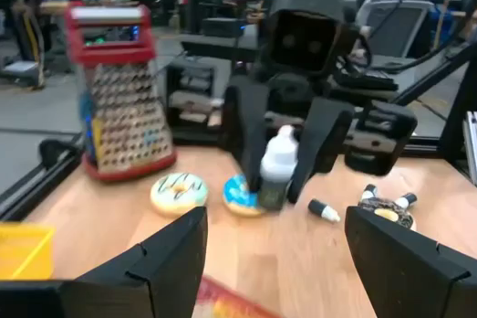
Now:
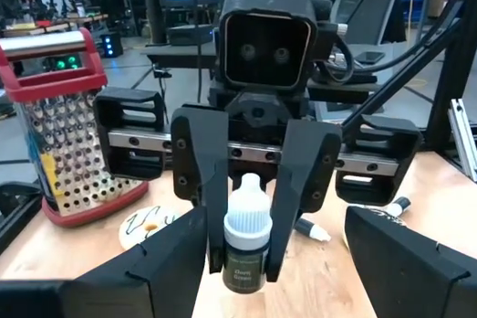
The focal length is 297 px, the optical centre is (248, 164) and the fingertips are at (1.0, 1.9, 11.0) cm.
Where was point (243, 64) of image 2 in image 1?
[285, 50]
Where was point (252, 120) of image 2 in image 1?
[285, 95]
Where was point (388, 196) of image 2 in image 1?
[385, 168]
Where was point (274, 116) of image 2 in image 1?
[302, 93]
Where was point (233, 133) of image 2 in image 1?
[270, 104]
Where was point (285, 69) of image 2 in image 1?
[315, 58]
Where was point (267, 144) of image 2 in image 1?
[294, 116]
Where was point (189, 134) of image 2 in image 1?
[237, 100]
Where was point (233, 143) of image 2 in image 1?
[268, 112]
